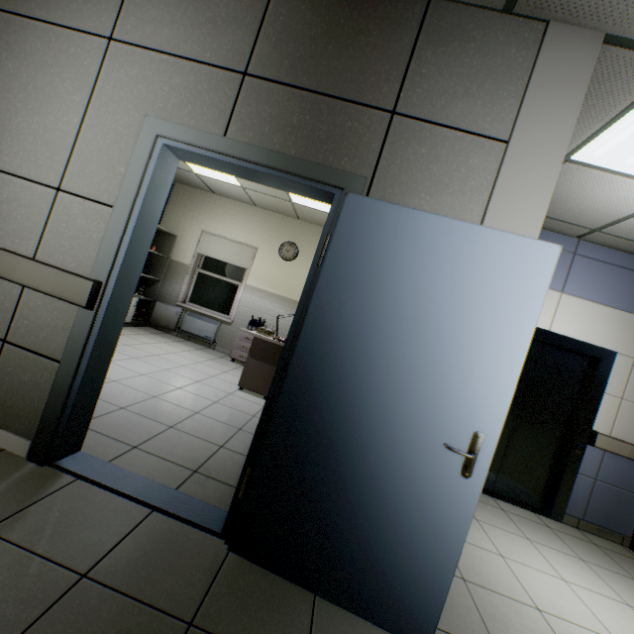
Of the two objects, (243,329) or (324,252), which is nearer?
(324,252)

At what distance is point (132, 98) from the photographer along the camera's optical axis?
1.96 meters

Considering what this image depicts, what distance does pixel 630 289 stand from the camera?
3.79m

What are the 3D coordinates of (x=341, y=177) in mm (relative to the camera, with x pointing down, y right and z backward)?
(-786, 137, -1791)

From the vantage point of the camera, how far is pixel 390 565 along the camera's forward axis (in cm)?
155

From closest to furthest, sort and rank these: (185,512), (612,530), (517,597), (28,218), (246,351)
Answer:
1. (185,512)
2. (28,218)
3. (517,597)
4. (612,530)
5. (246,351)

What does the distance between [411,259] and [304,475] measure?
1251mm

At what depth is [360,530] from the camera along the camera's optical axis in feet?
5.19

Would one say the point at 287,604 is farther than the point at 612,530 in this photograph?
No

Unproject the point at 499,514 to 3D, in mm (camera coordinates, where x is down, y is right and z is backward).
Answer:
(2105, 1947, -3377)

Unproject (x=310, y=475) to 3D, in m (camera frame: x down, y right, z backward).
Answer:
(0.82, -0.03, -1.64)

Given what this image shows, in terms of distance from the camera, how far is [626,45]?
1.73 m

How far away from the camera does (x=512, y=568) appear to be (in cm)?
247

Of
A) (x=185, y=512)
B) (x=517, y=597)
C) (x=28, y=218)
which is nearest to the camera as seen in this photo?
(x=185, y=512)

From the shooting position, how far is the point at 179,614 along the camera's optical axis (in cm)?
132

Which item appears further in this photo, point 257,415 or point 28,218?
point 257,415

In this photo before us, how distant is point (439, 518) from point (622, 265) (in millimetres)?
4147

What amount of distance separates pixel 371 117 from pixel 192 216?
6304 mm

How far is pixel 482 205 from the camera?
1.75 m

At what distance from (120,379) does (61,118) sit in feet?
8.49

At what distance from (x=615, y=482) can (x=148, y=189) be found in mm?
5580

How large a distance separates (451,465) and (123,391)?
3.19 metres

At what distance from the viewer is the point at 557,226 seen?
12.2 feet
